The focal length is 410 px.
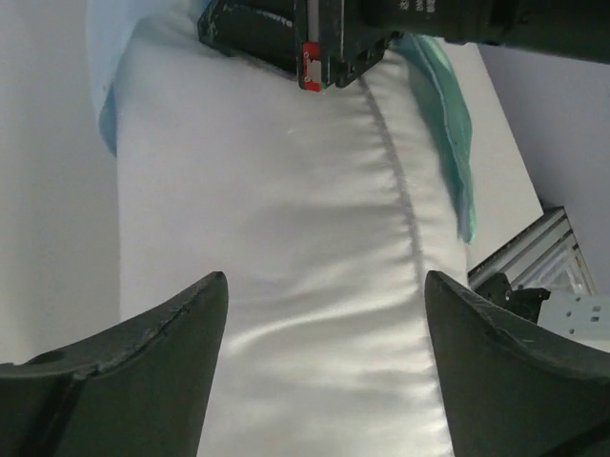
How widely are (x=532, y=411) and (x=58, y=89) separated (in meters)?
0.448

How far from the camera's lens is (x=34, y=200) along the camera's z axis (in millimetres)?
372

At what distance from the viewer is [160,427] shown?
0.092 metres

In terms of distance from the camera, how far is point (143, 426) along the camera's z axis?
83 mm

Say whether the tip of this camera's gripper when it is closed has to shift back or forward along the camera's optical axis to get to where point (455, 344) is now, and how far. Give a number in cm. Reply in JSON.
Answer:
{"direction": "back", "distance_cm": 3.9}

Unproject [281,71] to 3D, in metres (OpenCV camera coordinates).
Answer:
(-0.012, -0.081, 0.213)

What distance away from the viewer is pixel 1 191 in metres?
0.363

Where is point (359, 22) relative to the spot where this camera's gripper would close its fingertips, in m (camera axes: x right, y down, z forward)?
(0.014, -0.099, 0.009)

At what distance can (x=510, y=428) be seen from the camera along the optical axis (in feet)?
0.252

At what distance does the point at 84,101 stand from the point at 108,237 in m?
0.131

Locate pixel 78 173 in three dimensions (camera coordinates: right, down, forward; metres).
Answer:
(-0.207, -0.050, 0.390)

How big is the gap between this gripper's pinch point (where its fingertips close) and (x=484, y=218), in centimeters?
54.7

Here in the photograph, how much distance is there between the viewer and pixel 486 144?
0.646 m

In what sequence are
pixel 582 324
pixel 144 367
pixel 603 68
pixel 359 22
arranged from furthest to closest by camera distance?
pixel 603 68 → pixel 582 324 → pixel 359 22 → pixel 144 367

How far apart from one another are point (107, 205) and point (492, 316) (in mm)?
382

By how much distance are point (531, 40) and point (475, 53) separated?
61.3cm

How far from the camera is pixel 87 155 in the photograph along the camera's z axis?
39.5cm

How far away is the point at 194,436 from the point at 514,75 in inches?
29.96

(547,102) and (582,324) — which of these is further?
(547,102)

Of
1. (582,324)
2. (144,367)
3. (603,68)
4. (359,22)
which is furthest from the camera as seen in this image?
(603,68)

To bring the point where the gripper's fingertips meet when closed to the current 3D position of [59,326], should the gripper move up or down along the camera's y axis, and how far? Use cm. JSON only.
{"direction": "down", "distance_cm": 6.7}

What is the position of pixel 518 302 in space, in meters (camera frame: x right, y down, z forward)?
(0.252, 0.087, 0.465)

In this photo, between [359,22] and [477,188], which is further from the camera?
[477,188]

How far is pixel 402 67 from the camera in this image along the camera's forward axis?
8.89 inches

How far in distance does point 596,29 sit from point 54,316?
41.7 cm

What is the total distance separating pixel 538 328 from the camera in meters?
0.087
